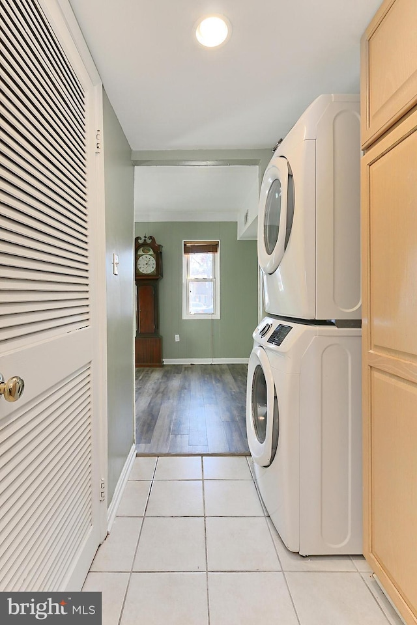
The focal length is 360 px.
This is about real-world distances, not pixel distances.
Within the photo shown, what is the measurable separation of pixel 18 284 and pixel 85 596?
3.45ft

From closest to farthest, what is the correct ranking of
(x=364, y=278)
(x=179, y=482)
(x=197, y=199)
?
(x=364, y=278), (x=179, y=482), (x=197, y=199)

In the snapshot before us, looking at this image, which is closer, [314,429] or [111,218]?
[314,429]

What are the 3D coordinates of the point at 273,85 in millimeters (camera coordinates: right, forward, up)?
(310, 1736, 1087)

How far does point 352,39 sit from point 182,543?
2.21 metres

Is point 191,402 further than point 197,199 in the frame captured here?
No

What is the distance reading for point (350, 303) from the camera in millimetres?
1469

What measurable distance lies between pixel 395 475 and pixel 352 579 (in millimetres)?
543

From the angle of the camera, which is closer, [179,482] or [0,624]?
[0,624]

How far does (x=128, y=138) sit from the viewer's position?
2.29 m

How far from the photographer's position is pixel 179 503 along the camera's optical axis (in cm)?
191

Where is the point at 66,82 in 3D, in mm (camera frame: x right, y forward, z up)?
(-491, 1250, 794)

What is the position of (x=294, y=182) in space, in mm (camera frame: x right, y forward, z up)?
(358, 1517, 544)

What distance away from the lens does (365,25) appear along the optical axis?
135 cm

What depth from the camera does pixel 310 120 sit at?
145 centimetres

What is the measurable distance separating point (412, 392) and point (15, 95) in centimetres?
133

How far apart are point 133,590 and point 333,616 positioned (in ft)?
2.32

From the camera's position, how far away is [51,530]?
1.07 m

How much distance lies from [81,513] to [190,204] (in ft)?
14.4

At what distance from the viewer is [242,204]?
16.2 feet

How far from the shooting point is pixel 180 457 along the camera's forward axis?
2461 millimetres

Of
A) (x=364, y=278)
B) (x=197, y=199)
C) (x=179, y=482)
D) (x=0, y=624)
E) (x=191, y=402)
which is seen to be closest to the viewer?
(x=0, y=624)

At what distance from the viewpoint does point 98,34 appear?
1.40 meters
